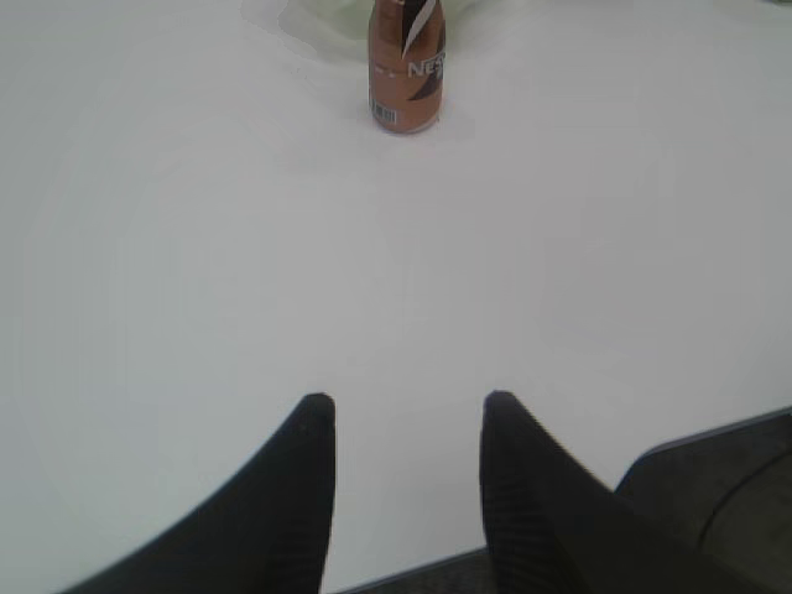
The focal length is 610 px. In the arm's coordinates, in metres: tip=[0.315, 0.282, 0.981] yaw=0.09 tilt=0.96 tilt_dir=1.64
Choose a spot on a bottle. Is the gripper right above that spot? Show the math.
Bottle: pixel (405, 27)
Where the gripper would land: (388, 591)
Gap right in the image: about 0.004 m
Gap up in the image: about 0.332 m
Image right, in the arm's axes = (cos(yaw), sin(yaw)) = (cos(0.09), sin(0.09)) = (0.996, 0.090)
Image up, in the arm's axes = (-sin(yaw), cos(yaw)) = (-0.090, 0.996)
Move = gap right * image right + gap up * image up = 0.004 * (0.996, 0.090) + 0.332 * (-0.090, 0.996) = (-0.026, 0.331) m
Goal = tip + move = (0.315, 0.282) + (-0.026, 0.331) = (0.289, 0.613) m
Distance to move = sqrt((-0.026)^2 + 0.331^2) = 0.332 m
Lined up (within 0.02 m)? 0.332 >= 0.02, so no
